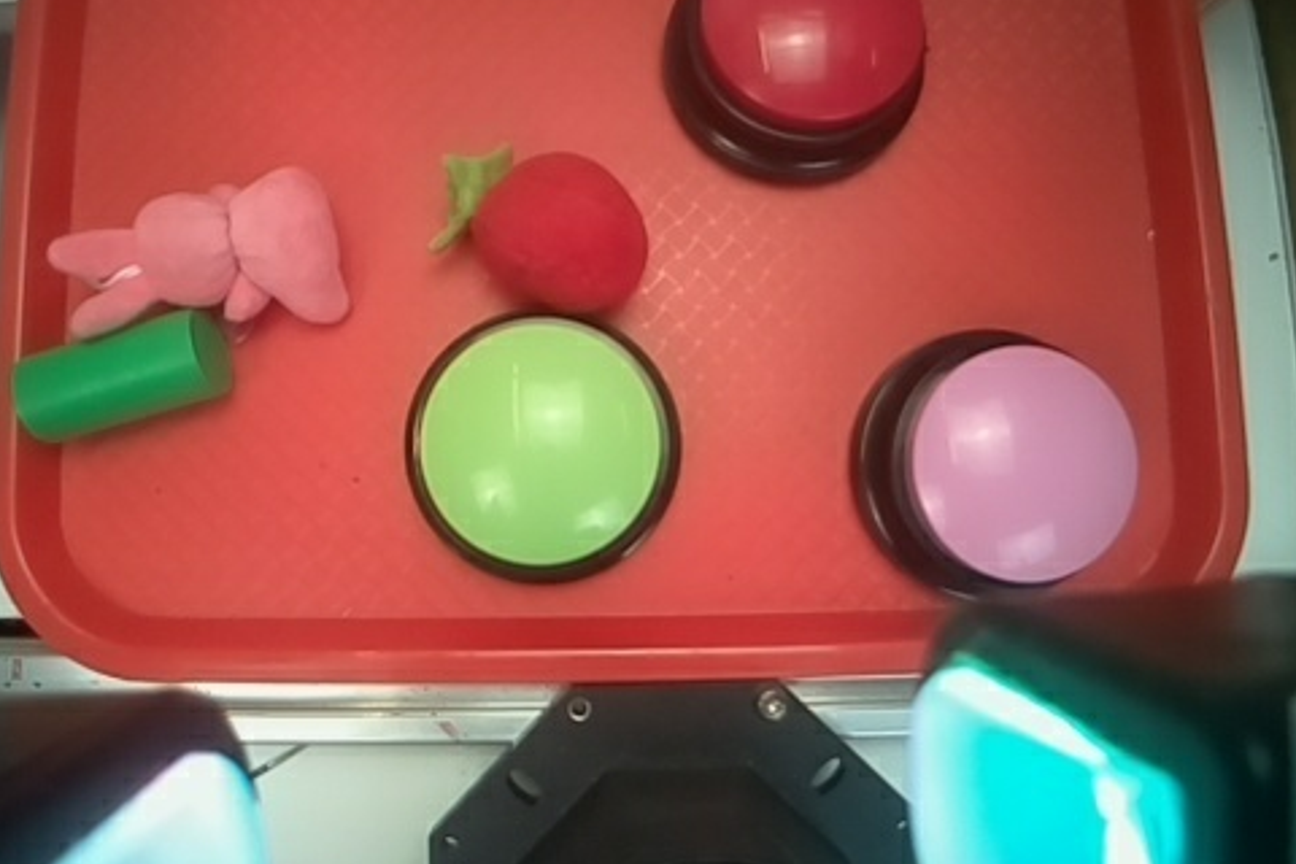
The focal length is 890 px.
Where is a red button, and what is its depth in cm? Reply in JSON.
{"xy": [811, 25], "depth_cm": 26.7}
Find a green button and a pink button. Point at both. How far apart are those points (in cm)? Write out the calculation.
Green button: at (541, 441), depth ≈ 26.2 cm
Pink button: at (1019, 463), depth ≈ 26.0 cm
Offset in the image plane ≈ 14.1 cm
Depth offset = 26.2 - 26.0 = 0.2 cm
Straight-line distance = √(offset in the image plane² + depth offset²) = √(14.1² + 0.2²) = 14.1 cm
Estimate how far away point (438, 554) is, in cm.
29.1
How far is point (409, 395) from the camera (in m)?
0.295
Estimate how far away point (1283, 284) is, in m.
0.311
